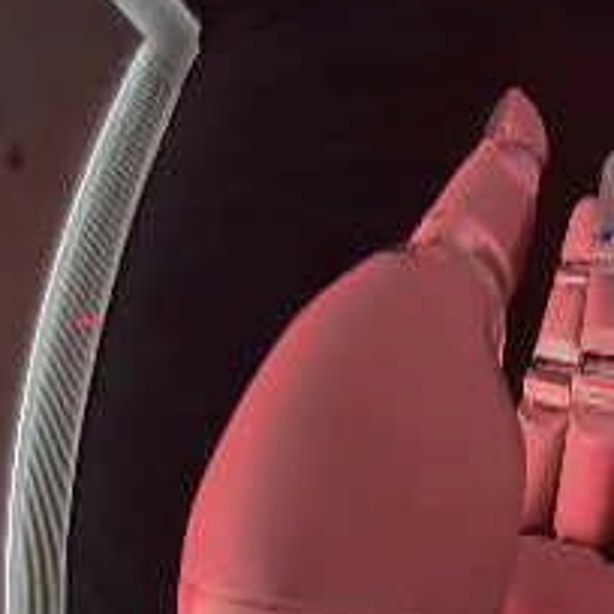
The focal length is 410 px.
How far is point (x=197, y=248) beyond point (x=480, y=88) as seen from the camera?

16.1 in

I want to know how far point (x=338, y=215) is from the camera.

36.0 in

Please report the distance between the lens and point (x=468, y=7).

34.5 in

Depth estimate for point (x=434, y=130), please.

32.5 in

